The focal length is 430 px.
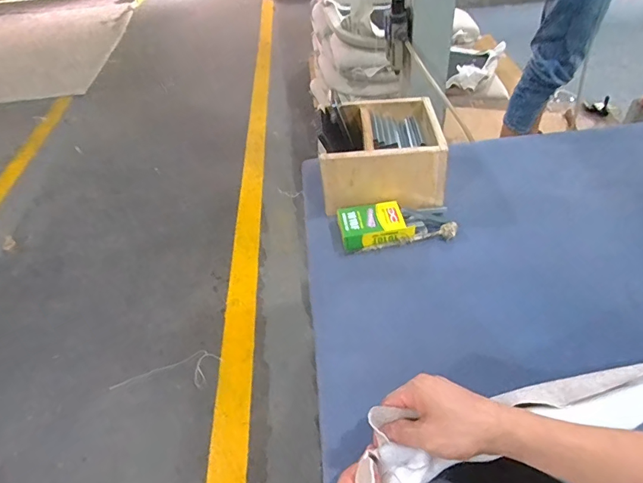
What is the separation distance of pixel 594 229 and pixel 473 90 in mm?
1570

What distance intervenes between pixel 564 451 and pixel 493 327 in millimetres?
258

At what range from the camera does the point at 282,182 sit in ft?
6.898

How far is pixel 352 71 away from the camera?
202.4 centimetres

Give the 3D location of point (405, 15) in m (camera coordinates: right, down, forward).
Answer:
(0.239, -0.643, 1.226)

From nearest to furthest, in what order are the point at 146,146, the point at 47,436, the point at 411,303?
the point at 411,303 → the point at 47,436 → the point at 146,146

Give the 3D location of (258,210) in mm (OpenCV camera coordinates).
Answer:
(-283, -142, 1991)

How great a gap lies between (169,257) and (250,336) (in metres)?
0.560

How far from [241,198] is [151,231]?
1.391 feet

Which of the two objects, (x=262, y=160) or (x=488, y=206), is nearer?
(x=488, y=206)

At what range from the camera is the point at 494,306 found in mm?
629

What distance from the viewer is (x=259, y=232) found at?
1.908 meters

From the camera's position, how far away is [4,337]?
1.645m

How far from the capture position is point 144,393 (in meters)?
1.459

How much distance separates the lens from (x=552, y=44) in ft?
3.872

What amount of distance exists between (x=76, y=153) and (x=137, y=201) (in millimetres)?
568

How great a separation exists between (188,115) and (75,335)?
1.506 meters

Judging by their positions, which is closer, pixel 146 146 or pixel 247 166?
pixel 247 166

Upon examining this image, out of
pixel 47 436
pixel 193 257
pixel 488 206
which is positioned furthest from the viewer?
pixel 193 257

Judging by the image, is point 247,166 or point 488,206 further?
point 247,166

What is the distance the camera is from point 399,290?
2.196 feet

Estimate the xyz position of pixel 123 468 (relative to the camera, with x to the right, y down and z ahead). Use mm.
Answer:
(-572, 657, 1296)

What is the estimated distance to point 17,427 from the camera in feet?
4.654
